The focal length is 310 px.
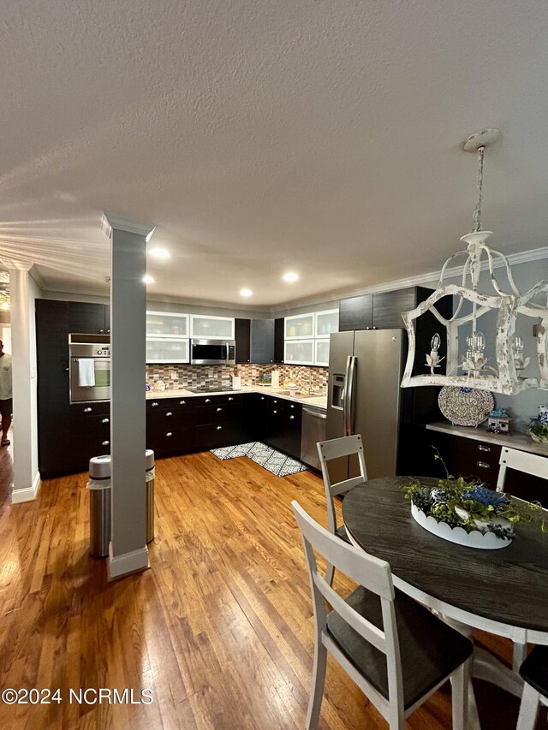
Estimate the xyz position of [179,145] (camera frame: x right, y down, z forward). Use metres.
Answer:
(-0.40, -0.93, 1.30)

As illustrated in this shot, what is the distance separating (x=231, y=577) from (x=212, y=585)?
0.14 metres

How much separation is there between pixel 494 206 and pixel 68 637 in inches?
134

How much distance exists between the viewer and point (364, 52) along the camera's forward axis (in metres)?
0.87

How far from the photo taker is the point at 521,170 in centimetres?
143

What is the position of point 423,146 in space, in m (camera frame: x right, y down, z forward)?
(0.61, -0.90, 1.27)

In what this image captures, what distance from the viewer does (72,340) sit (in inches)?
150

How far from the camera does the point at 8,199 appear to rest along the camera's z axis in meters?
1.77

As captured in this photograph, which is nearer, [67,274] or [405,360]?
[405,360]

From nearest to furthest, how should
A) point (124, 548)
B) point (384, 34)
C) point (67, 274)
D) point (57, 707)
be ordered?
point (384, 34), point (57, 707), point (124, 548), point (67, 274)

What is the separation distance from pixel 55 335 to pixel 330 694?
13.6 feet

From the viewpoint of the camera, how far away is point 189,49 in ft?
2.87

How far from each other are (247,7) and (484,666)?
8.62 ft

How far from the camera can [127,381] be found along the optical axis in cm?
207

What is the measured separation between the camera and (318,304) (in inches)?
188

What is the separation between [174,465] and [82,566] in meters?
2.05

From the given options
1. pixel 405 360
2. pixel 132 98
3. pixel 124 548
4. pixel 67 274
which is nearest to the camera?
pixel 132 98

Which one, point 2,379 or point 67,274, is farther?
point 2,379

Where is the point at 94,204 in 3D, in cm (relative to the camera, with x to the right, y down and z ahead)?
(-108, -96, 185)

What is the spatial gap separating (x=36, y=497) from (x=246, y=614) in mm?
2712

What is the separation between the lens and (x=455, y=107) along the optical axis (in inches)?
41.6

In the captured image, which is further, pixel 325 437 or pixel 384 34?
pixel 325 437

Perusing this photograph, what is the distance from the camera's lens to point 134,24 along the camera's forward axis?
0.81 m
